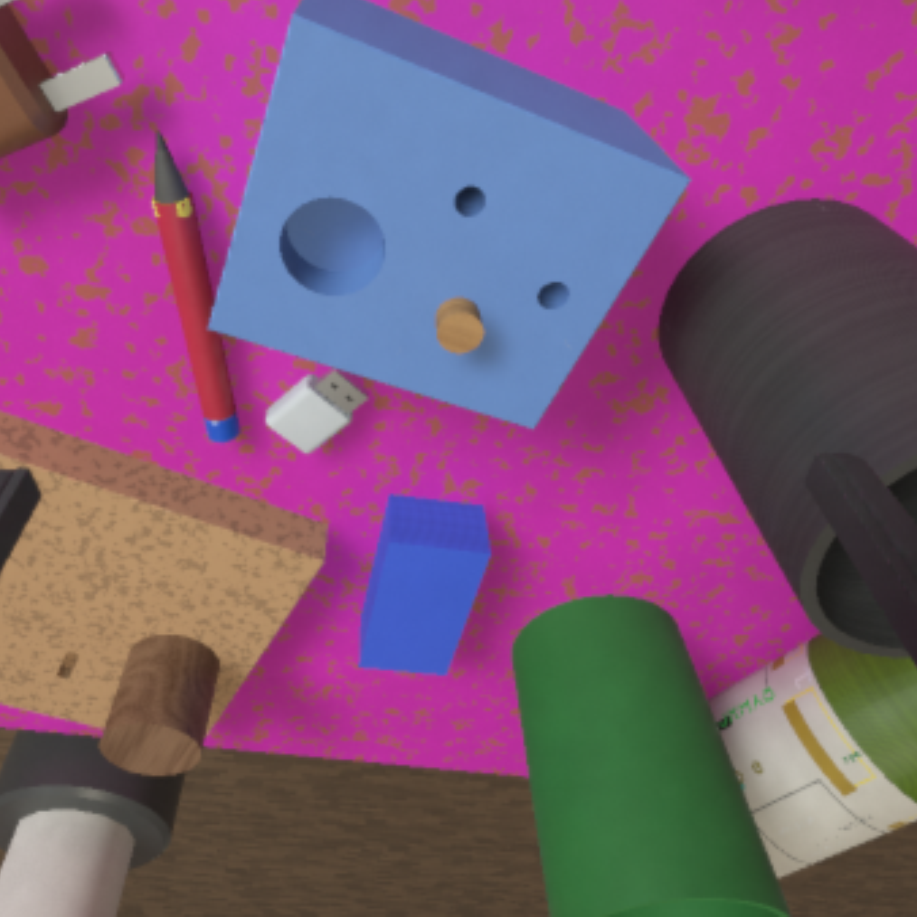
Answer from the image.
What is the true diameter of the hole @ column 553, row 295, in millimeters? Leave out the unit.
7
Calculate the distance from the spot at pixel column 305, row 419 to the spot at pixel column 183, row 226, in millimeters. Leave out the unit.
67
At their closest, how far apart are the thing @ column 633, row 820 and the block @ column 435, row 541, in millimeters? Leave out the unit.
31
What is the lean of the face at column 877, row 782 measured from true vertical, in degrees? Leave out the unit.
58
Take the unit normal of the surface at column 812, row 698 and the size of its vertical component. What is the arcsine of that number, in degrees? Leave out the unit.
2
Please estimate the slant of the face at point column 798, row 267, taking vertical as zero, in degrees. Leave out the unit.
0
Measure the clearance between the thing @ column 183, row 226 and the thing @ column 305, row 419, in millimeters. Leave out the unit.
9
